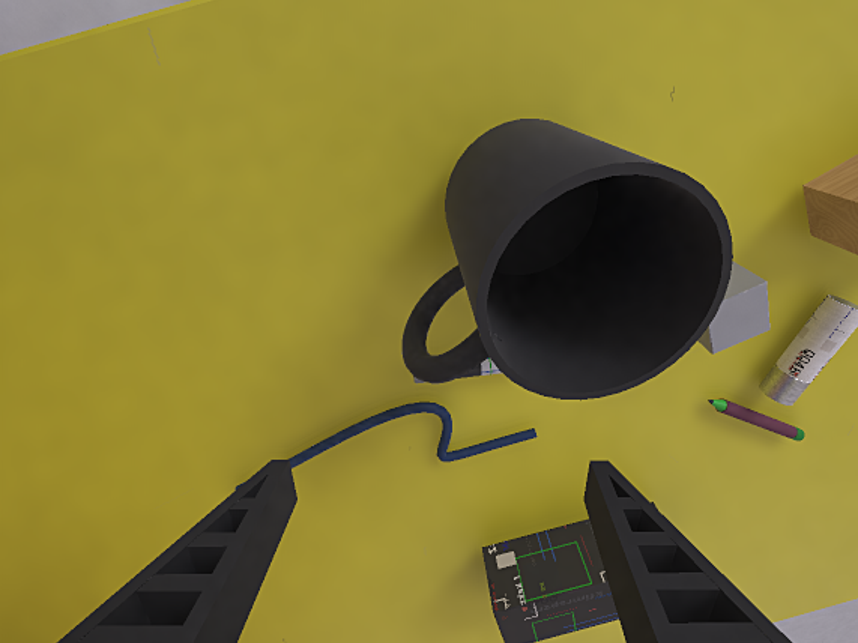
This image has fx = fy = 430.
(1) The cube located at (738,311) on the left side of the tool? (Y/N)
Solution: N
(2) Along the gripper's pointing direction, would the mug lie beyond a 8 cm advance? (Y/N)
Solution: Y
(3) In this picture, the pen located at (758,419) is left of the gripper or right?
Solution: right
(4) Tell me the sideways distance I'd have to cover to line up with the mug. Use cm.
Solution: right: 5.9 cm
